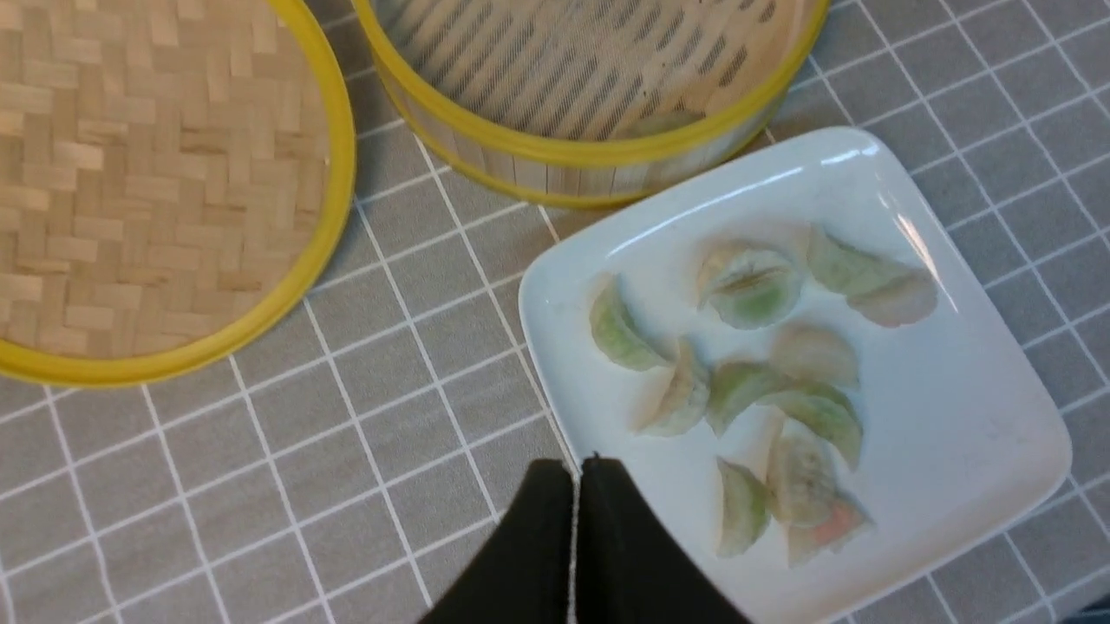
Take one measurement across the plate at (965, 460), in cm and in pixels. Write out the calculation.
Physical size ≈ 23.3 cm
Opposite edges: (674, 187), (901, 584)
Size in pixels = √((901 - 674)² + (584 - 187)²) = 457 px
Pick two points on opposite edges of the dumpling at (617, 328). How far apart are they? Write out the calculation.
Physical size ≈ 4.5 cm
Opposite edges: (598, 296), (641, 370)
Size in pixels = √((641 - 598)² + (370 - 296)²) = 86 px
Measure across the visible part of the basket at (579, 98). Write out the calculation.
Physical size ≈ 20.6 cm
Opposite edges: (394, 104), (778, 104)
Size in pixels = 778 - 394 = 384 px
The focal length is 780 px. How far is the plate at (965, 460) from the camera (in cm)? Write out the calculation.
Distance = focal length · physical size / size in pixels = 780 · 23.3 / 457 = 39.8 cm
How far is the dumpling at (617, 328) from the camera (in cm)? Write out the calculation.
Distance = focal length · physical size / size in pixels = 780 · 4.5 / 86 = 40.8 cm
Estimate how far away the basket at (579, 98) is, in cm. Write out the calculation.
Distance = focal length · physical size / size in pixels = 780 · 20.6 / 384 = 41.8 cm
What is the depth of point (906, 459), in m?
0.410
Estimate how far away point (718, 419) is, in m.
0.408
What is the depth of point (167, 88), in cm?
43.1
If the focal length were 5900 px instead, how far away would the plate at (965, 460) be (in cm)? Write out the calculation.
Distance = focal length · physical size / size in pixels = 5900 · 23.3 / 457 = 300.8 cm
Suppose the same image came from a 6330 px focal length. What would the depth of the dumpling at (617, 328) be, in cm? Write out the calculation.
Distance = focal length · physical size / size in pixels = 6330 · 4.5 / 86 = 331.2 cm
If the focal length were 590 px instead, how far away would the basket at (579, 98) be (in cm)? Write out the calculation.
Distance = focal length · physical size / size in pixels = 590 · 20.6 / 384 = 31.7 cm
